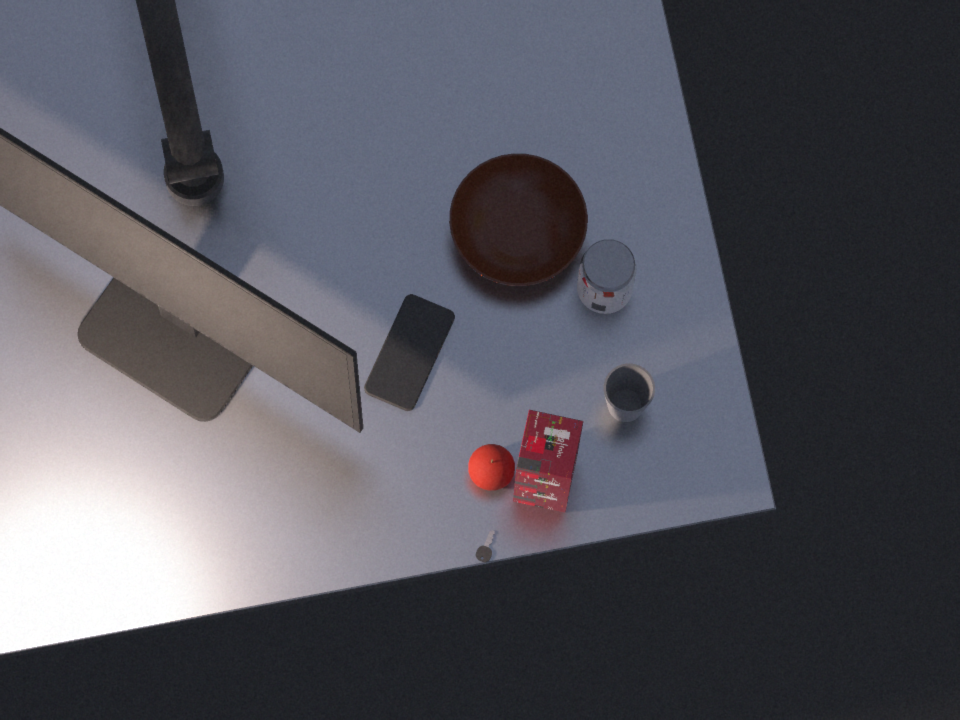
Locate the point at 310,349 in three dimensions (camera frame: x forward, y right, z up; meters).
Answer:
(3.760, -0.201, 0.012)

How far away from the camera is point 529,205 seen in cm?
420.7

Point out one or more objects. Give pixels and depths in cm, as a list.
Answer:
- cup (628, 391): 414.1 cm
- bowl (518, 219): 420.2 cm

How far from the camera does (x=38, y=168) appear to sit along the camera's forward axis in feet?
12.36

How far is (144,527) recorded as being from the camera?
4.09 metres

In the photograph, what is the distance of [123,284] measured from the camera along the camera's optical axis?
13.664 ft

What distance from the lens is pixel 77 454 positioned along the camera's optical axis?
4114 mm

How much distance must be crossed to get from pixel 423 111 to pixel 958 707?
1.28 meters

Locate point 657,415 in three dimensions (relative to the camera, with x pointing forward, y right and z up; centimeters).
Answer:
(413.7, 23.1, -7.2)

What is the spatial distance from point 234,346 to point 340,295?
0.23 metres

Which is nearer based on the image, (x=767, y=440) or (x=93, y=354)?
(x=93, y=354)

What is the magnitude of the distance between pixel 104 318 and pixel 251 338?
0.33 m

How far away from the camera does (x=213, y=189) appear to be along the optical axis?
13.706ft

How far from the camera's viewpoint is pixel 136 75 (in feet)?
13.95

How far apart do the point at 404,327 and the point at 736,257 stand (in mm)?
947

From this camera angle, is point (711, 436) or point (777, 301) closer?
point (711, 436)

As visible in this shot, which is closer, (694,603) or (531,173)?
(531,173)

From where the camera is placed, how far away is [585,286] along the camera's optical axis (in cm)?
409.7
